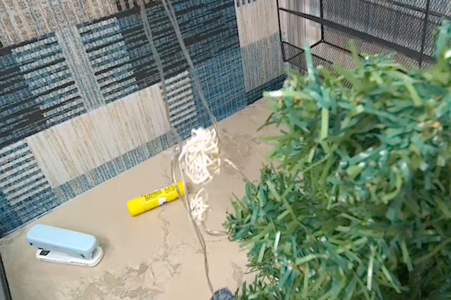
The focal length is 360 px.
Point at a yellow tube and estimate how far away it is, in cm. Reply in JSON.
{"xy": [162, 196], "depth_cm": 61.3}
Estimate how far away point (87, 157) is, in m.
0.717
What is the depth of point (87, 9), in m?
0.612
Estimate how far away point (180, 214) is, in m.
0.599
